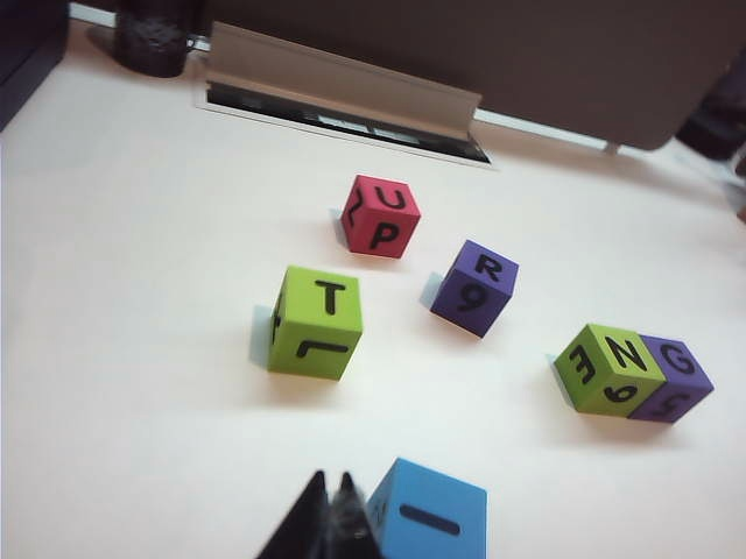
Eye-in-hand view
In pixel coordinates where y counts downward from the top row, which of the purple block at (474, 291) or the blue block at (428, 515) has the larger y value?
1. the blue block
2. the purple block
1
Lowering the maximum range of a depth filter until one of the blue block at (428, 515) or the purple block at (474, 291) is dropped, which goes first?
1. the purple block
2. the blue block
1
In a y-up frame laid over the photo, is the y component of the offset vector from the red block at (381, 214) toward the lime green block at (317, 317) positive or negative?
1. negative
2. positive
1
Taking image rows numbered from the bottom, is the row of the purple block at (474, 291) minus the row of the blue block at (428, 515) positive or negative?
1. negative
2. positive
2
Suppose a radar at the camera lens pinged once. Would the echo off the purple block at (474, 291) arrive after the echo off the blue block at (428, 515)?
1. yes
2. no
1
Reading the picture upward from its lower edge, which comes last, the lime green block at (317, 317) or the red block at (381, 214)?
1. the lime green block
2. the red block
2
